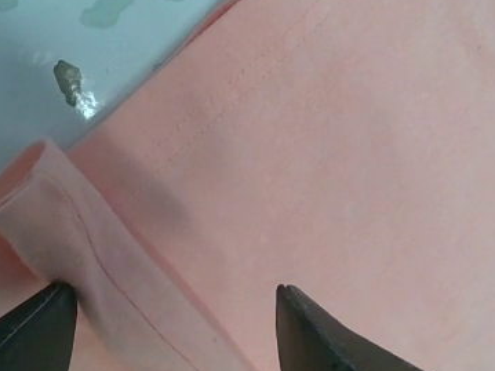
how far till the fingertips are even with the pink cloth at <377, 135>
The pink cloth at <377, 135>: 3.0 inches.
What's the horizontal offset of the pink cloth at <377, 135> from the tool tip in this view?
About 3.0 inches right, I think.
